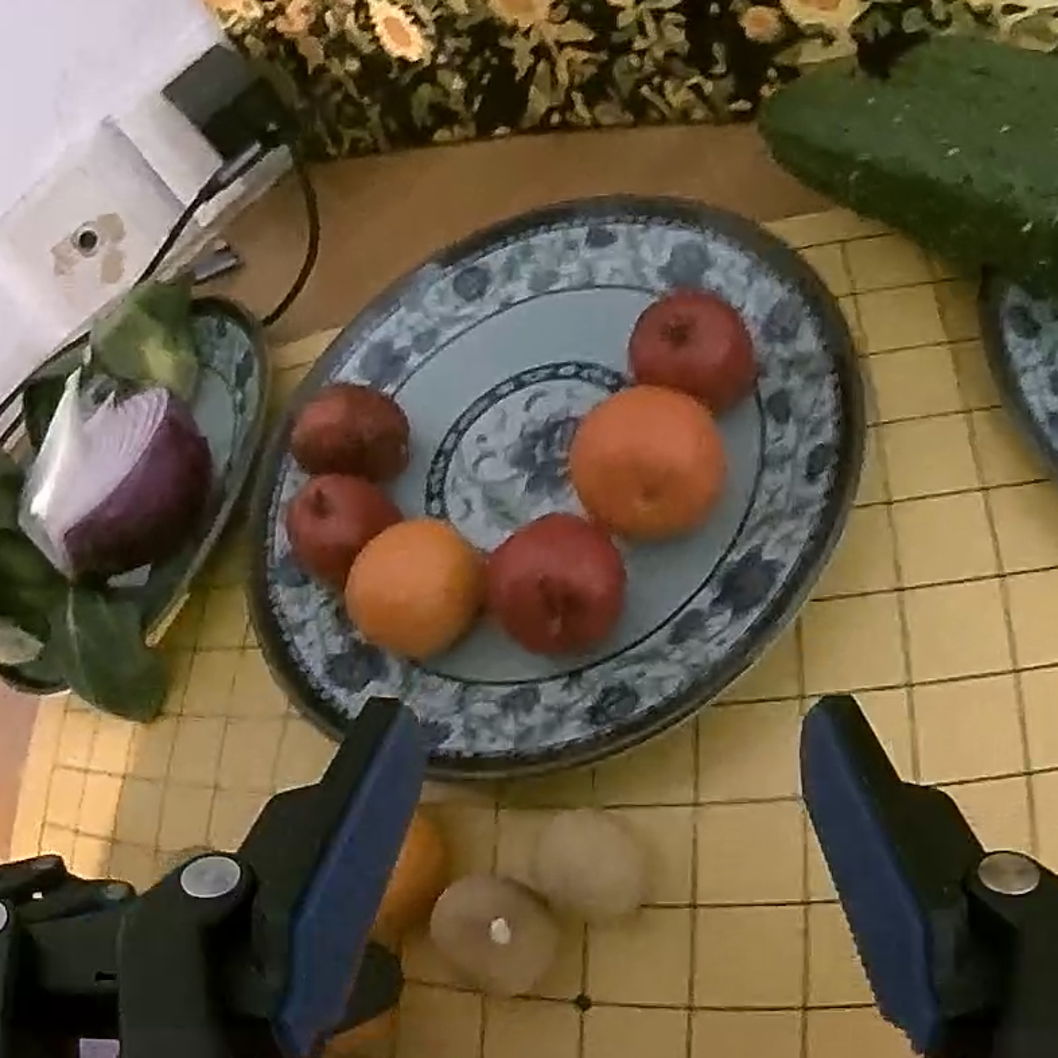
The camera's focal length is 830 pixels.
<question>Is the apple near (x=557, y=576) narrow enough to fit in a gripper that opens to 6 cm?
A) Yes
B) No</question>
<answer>A)</answer>
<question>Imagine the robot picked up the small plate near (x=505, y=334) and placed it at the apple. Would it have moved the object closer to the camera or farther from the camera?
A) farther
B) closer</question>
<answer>B)</answer>
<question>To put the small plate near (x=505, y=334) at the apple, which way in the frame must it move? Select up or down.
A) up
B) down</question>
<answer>B)</answer>
